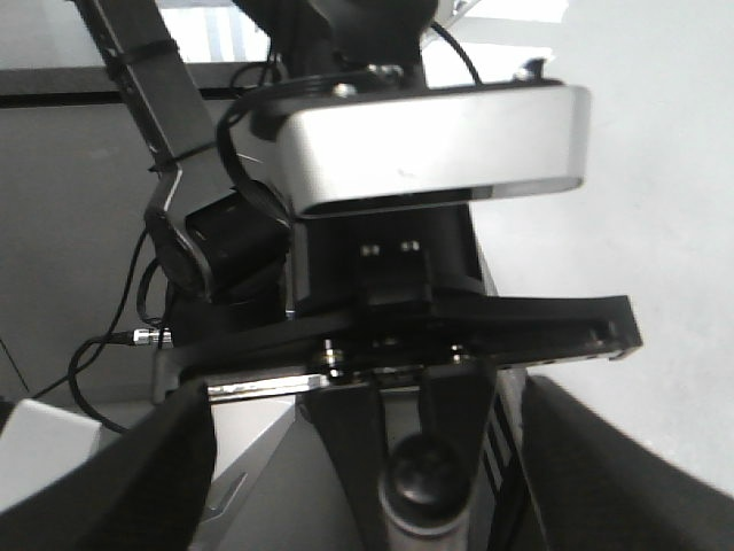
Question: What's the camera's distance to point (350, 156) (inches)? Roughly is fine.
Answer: Its depth is about 5 inches.

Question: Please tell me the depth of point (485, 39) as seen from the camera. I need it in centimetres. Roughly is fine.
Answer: Estimated at 68 centimetres.

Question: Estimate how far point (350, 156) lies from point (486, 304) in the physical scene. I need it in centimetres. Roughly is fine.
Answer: Estimated: 8 centimetres.

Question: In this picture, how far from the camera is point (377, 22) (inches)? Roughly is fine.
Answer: It's roughly 6 inches from the lens.

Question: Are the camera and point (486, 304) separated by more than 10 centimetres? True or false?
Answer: true

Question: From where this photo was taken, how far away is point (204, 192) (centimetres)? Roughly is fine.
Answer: Roughly 41 centimetres.

